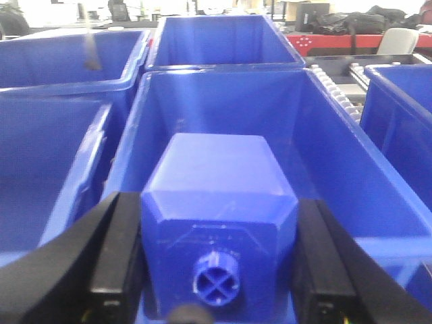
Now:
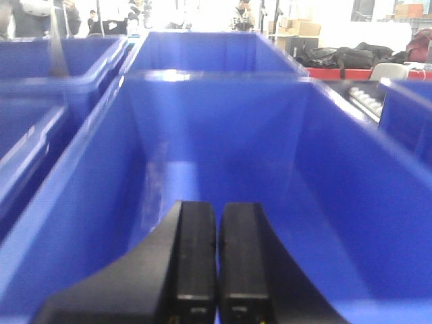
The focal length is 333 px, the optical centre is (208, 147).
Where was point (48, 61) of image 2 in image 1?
[82, 54]
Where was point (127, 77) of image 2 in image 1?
[153, 74]
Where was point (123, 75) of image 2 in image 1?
[149, 72]
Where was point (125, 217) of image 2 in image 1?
hidden
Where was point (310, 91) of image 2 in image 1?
[304, 79]
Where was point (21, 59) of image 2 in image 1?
[59, 54]
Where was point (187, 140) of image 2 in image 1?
[203, 122]
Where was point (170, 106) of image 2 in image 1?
[188, 95]
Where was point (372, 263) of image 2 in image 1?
[343, 217]
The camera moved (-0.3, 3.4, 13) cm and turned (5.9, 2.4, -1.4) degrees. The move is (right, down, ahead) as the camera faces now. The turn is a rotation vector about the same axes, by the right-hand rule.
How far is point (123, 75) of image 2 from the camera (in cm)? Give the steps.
Same point in image 1: (149, 72)
Lens distortion: small
Without the rotation = (149, 72) rotated by (-5.9, -2.4, 1.4) degrees = (137, 105)
Parallax in y = 105 − 75 = 30 px
Pixels from centre = 105 − 147 = -42 px
Depth = (focal length × move down − pixels from centre × move ahead) / parallax = (333 × 3.4 − (-42) × 13) / 30 = (1132.2 − (-546)) / 30 = 1678.2 / 30 = 55.9 cm
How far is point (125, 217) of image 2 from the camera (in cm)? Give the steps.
Same point in image 1: hidden, so can't triangulate
Estimated depth ≈ 48.4 cm
